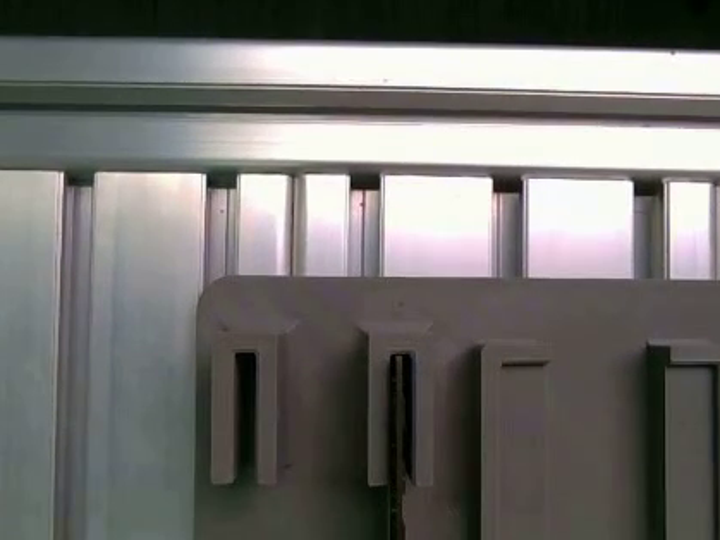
1. Is it the spot at pixel (487, 539) or the spot at pixel (322, 71) that's farther from the camera?
the spot at pixel (322, 71)
2. In this picture, how far from the camera is the holder plate at (514, 461)?
about 17.0cm
3. Find the real distance, not the image one, between the spot at pixel (715, 222) and the holder plate at (514, 461).
about 9.0cm
4. distance camera the spot at pixel (126, 331)
about 18.3cm
5. From the camera, how far is the spot at pixel (701, 532)?
about 16.8cm
